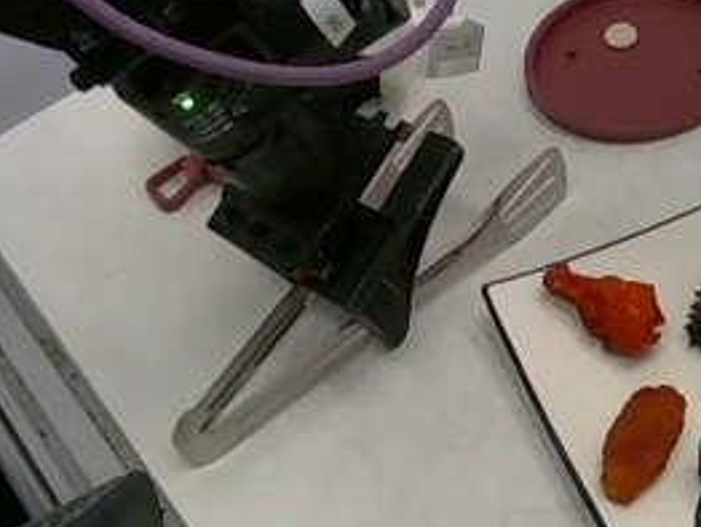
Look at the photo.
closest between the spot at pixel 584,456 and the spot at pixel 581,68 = spot at pixel 584,456
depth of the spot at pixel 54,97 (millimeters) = 916
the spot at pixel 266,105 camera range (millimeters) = 450
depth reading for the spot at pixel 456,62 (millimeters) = 534
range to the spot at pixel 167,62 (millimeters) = 433
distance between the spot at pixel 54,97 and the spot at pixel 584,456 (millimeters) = 601
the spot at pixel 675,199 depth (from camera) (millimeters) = 602
